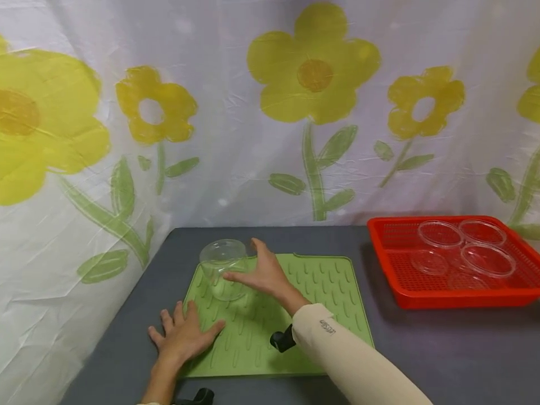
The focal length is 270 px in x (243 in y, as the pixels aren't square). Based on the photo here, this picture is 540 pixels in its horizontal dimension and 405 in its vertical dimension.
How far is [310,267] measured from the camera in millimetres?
687

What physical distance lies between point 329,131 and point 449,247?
0.42 meters

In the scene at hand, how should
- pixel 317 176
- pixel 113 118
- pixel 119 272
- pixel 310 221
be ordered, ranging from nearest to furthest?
pixel 113 118 < pixel 119 272 < pixel 317 176 < pixel 310 221

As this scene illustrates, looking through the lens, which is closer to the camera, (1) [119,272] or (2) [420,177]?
(1) [119,272]

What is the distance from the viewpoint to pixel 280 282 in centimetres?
48.9

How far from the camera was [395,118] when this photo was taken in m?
0.62

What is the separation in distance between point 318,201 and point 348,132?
0.785ft

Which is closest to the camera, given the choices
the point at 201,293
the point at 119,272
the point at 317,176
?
the point at 119,272

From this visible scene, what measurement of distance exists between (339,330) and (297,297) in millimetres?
104

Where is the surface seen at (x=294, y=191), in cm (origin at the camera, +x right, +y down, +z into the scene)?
(7.1, -3.6, 78.0)

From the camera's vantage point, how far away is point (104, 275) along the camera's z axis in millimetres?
554

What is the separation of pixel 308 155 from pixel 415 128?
0.27 metres

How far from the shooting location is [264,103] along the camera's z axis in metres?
0.60

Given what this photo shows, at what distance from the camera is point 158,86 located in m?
0.59

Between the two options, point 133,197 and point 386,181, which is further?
point 386,181

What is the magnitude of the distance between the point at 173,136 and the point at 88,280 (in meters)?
0.37

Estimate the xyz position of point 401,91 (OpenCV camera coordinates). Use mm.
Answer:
(296, -278, 582)

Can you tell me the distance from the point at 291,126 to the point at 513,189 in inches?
24.74

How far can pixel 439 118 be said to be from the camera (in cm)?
62.1

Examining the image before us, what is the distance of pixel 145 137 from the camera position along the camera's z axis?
2.158ft

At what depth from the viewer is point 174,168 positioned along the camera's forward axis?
0.72 meters

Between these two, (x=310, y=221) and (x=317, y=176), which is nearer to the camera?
(x=317, y=176)

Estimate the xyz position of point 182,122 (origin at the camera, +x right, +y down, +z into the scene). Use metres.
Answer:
(-0.196, -0.199, 0.639)
